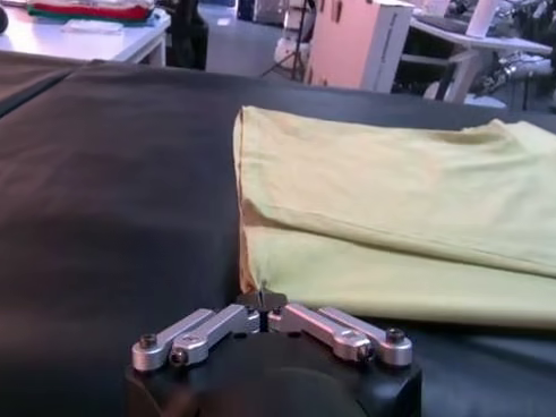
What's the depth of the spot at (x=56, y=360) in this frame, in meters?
I'd estimate 0.181 meters.
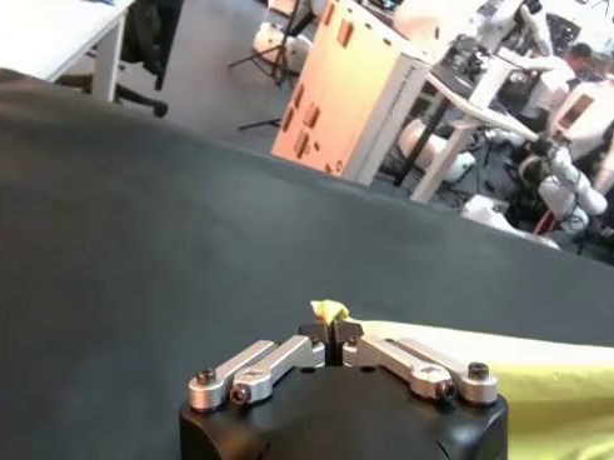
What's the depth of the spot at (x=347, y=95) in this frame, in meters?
I'd estimate 1.307 meters.
